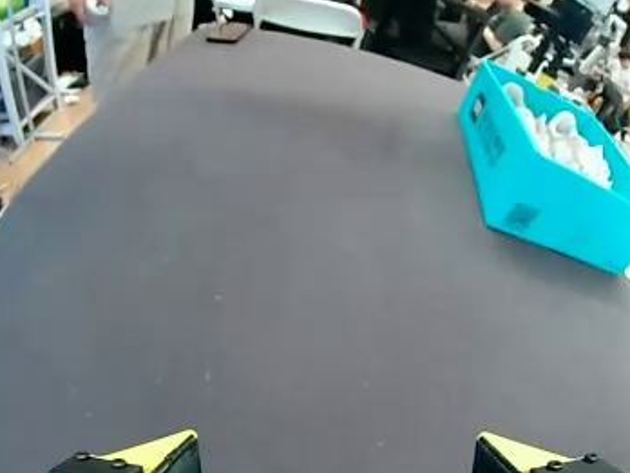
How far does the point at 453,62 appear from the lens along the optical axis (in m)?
1.62

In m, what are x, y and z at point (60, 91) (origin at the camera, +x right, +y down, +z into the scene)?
(-1.506, -0.932, 1.795)

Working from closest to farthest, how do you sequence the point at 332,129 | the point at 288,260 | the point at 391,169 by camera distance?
1. the point at 288,260
2. the point at 391,169
3. the point at 332,129

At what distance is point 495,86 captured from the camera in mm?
572

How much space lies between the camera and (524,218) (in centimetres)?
48.1

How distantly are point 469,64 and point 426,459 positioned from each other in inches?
77.84

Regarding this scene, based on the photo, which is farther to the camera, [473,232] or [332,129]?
[332,129]

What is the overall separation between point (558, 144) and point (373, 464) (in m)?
0.65

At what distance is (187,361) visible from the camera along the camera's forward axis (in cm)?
30.5

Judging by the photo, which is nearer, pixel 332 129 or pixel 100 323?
pixel 100 323

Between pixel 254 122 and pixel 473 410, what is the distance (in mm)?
494

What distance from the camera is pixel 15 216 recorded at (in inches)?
14.87

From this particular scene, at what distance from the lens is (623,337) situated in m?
0.42

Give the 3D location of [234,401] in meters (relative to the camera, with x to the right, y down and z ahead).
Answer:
(-0.069, 0.134, 0.289)

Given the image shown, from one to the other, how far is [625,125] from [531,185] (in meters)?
5.28

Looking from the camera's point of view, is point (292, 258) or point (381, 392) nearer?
point (381, 392)

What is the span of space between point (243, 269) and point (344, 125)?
0.34 m

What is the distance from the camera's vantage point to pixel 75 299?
322mm

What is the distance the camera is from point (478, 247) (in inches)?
18.65

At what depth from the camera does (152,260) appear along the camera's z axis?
1.217ft

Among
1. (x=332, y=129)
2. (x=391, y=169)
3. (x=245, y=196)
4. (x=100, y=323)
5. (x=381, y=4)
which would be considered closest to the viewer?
(x=100, y=323)

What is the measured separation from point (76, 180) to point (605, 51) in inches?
186.54

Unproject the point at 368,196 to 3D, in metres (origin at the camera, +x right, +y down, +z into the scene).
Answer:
(0.069, -0.053, 0.495)
